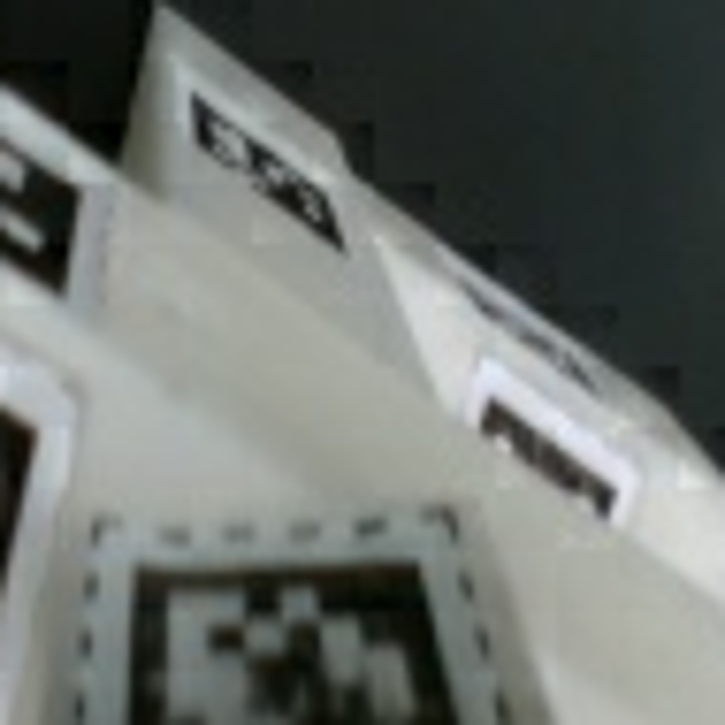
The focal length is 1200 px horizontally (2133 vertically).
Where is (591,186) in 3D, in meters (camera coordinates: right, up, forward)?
(0.035, 0.015, 0.191)

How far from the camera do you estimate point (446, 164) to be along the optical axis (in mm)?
187

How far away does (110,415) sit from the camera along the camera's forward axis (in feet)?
0.291

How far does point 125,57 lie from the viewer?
176mm

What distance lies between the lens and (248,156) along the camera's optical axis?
0.453 feet

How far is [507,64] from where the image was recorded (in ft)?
0.610

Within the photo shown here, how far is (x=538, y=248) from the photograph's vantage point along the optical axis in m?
0.192

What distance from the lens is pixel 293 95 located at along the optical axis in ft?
0.595

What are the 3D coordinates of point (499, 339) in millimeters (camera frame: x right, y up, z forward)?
(18, 2, 164)

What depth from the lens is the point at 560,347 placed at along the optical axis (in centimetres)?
18.9

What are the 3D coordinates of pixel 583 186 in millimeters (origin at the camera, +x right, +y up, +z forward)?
(33, 15, 191)

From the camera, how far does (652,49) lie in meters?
0.189
